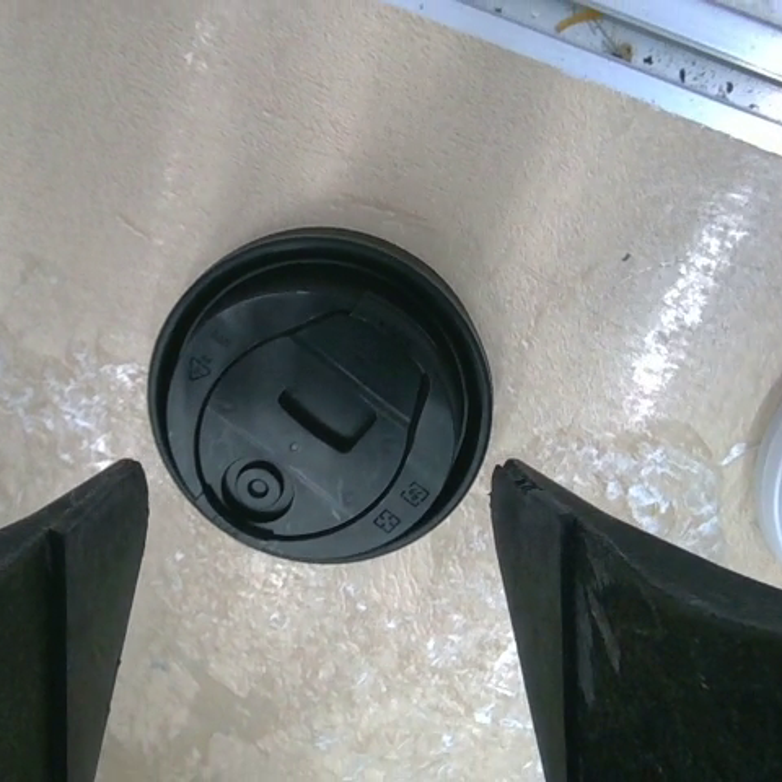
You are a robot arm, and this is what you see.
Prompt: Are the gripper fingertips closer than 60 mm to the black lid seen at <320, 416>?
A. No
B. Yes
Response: B.

